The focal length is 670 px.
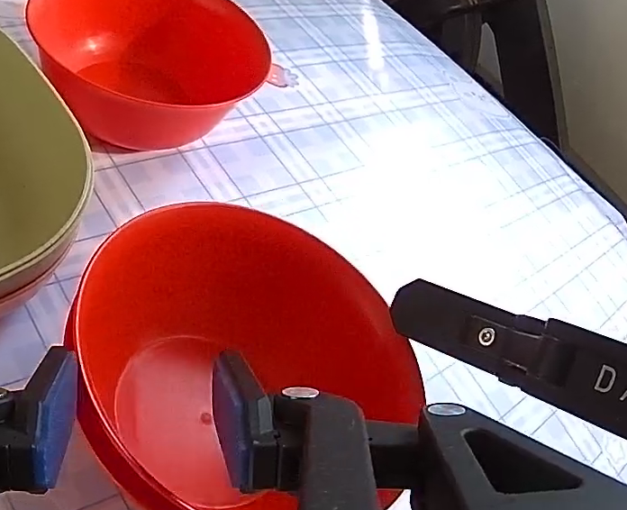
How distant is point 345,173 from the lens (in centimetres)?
36.2

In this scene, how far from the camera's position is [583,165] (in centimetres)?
79.3

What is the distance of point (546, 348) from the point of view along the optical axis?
0.159 m

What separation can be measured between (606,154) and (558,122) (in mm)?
296

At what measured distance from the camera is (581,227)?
0.445m

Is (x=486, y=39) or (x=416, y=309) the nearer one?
(x=416, y=309)

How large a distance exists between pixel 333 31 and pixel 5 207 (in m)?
0.299

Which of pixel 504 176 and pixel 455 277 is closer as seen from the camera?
pixel 455 277

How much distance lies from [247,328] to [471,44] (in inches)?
26.63

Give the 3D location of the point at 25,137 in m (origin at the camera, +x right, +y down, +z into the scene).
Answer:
(-0.108, -0.044, 0.235)

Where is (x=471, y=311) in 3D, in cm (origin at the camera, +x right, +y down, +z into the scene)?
(4.6, 1.6, 19.0)

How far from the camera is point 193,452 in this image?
205 millimetres

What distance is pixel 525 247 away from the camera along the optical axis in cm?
39.5

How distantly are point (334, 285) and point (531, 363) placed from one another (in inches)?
3.26

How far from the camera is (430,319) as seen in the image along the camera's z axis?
0.202 meters

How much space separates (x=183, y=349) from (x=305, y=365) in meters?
0.042

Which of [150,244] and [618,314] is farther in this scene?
[618,314]

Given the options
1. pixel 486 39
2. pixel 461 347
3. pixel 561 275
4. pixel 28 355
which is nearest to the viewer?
pixel 461 347

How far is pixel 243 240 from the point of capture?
0.729 ft

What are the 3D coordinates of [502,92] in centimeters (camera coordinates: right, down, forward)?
(24.3, -19.4, 80.6)

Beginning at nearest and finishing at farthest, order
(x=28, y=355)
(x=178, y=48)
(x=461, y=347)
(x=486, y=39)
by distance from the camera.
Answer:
1. (x=461, y=347)
2. (x=28, y=355)
3. (x=178, y=48)
4. (x=486, y=39)

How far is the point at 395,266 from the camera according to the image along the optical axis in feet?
1.091

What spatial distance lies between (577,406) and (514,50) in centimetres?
69.8
